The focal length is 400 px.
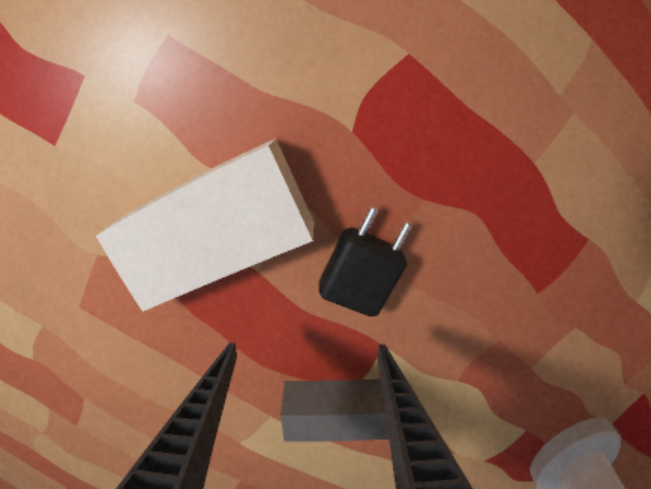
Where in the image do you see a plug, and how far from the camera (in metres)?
[363,269], 0.193 metres

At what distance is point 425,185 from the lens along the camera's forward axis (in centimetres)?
19.7

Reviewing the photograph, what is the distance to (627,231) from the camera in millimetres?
205

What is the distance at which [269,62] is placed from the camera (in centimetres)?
17.5

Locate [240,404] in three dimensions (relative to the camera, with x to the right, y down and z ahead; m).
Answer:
(-0.058, 0.107, 0.252)

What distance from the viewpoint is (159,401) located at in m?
0.252

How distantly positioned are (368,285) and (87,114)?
0.570 feet

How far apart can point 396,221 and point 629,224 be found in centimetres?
15.5

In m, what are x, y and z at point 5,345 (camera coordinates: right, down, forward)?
(-0.253, 0.074, 0.238)

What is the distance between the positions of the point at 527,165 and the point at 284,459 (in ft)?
0.860

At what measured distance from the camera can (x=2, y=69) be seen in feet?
0.546

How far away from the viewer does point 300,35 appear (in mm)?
170

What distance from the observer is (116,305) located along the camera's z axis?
22.3 cm

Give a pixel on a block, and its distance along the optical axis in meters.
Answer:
[209,227], 0.177 meters

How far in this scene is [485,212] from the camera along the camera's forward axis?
0.202 meters
